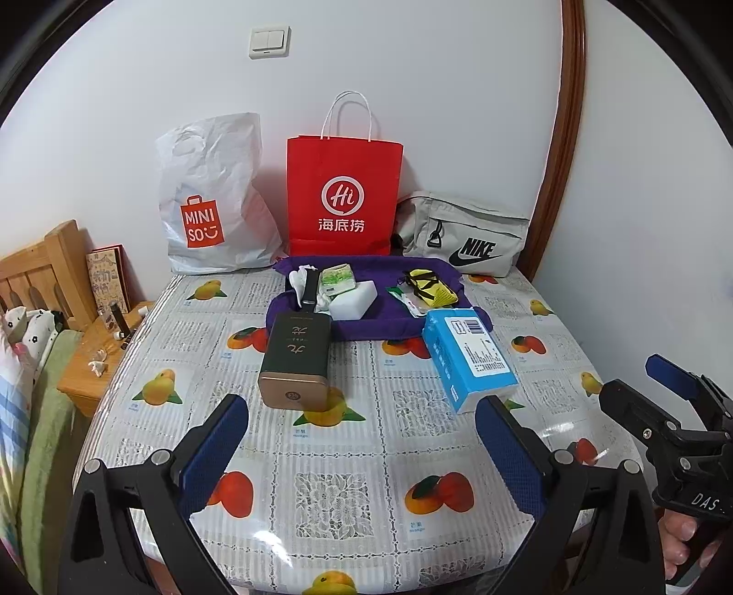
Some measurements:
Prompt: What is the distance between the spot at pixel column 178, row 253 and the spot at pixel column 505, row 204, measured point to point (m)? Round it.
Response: Roughly 0.85 meters in a straight line.

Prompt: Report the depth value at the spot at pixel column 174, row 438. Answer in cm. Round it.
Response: Around 27 centimeters.

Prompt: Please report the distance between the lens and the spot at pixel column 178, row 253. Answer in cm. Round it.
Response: 49 centimeters or so.

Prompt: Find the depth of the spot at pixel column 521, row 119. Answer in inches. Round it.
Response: It's about 21 inches away.

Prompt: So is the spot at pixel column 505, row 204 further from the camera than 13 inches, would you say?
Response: yes

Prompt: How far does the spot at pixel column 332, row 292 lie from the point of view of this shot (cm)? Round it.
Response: Roughly 46 centimeters from the viewpoint.

